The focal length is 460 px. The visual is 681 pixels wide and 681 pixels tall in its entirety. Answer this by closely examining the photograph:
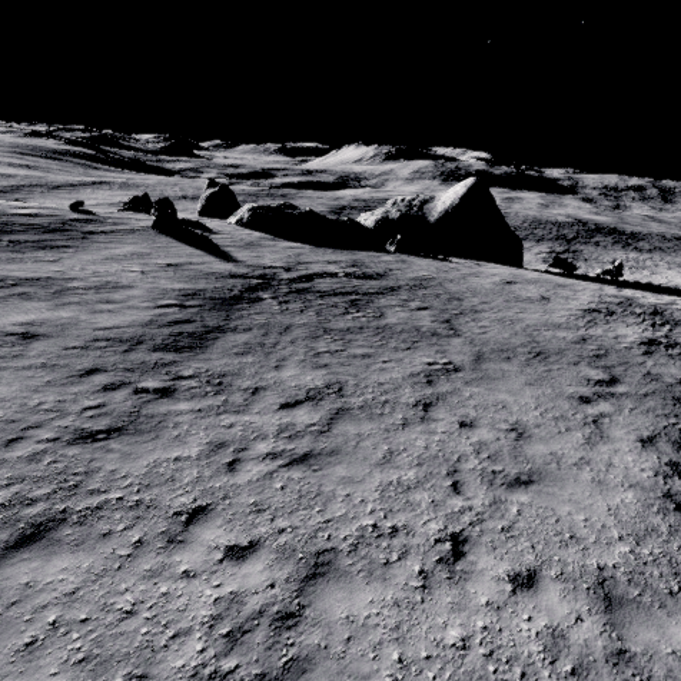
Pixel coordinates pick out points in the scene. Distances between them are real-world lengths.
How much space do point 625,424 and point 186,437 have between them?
1018cm

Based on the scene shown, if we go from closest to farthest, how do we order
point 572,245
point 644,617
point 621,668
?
1. point 621,668
2. point 644,617
3. point 572,245

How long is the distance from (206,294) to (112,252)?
6.74 m

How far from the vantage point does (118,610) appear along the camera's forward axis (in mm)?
6049

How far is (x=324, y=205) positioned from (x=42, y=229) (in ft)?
190

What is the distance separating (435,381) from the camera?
12553 millimetres

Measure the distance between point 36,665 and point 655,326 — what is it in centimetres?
2153

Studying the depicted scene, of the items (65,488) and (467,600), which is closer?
(467,600)

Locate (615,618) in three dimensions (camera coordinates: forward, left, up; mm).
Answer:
(6411, -3696, -3689)

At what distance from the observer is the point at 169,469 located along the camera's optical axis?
8488mm

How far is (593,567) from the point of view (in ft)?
23.5

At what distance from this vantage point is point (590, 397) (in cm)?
1242

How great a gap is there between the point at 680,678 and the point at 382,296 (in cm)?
1471

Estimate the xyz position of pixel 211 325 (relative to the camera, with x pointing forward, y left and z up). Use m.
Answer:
(14.75, 4.12, 0.54)

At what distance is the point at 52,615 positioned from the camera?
5930 millimetres

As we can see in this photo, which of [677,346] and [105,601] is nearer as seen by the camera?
[105,601]

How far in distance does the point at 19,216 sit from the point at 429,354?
23.8 metres

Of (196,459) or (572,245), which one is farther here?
(572,245)

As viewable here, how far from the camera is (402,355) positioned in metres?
13.9

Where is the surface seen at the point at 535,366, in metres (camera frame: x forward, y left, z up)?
(13.97, -5.98, -0.76)

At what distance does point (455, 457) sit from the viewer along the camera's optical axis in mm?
9468

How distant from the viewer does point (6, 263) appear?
1798cm

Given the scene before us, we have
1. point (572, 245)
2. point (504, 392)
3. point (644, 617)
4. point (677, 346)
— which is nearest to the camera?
point (644, 617)
